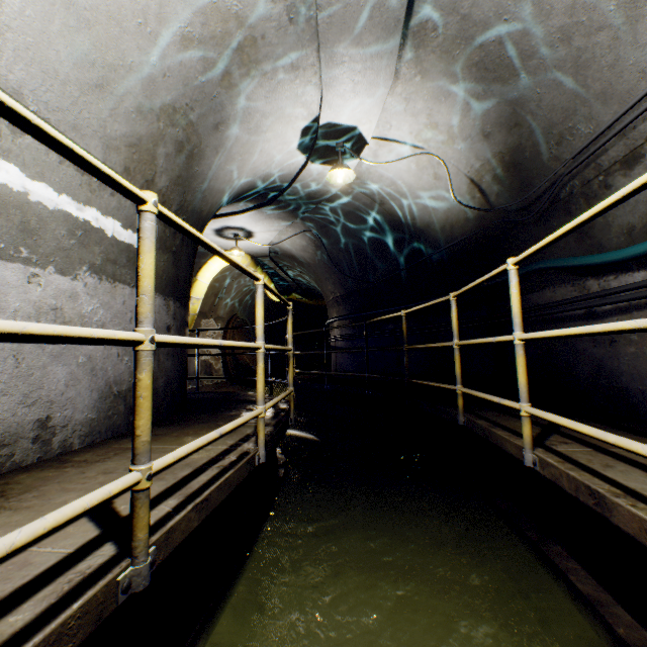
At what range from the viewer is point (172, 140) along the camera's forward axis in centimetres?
323

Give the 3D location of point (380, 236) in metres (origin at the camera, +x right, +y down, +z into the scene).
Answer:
(1.22, -1.86, 6.89)

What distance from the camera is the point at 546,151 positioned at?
347 centimetres

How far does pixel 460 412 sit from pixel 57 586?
3.19 meters

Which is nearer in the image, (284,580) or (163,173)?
(284,580)

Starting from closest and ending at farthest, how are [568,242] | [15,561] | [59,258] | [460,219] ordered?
1. [15,561]
2. [59,258]
3. [568,242]
4. [460,219]

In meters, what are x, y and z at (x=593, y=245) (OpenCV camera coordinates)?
(2.70, -0.78, 3.23)

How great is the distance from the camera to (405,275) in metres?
6.84

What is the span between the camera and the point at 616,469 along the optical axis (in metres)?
1.69

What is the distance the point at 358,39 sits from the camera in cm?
322

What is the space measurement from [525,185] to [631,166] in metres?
1.22

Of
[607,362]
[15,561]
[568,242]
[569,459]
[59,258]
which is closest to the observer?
[15,561]

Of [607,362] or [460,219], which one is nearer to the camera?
[607,362]

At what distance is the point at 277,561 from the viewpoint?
2408 millimetres

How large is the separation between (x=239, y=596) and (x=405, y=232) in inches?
236

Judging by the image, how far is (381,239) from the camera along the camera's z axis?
692 centimetres

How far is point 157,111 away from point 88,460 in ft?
9.60

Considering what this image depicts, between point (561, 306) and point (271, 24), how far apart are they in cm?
405

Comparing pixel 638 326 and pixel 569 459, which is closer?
pixel 638 326

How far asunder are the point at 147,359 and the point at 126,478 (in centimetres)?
38

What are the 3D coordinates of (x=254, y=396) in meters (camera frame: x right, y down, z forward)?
(-1.13, 1.19, 5.26)

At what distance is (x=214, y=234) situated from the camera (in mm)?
8133

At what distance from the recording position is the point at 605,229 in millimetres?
3076
